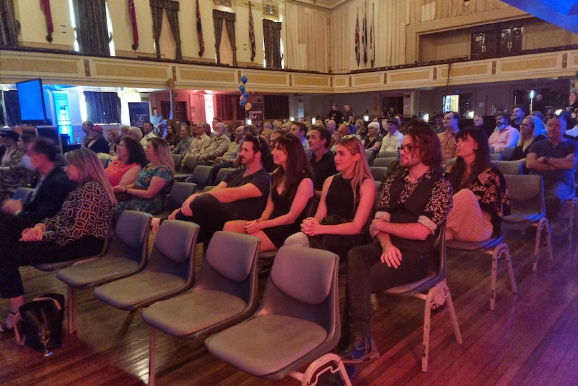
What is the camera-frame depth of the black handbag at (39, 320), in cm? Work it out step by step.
Edge pixels: (47, 293), (47, 354)
Real span across the view ~ 36.3 cm
Apparent span = 354 - 293 = 61 px
Focal length ~ 410 px
Depth = focal length * real span / apparent span = 410 * 36.3 / 61 = 244.0 cm
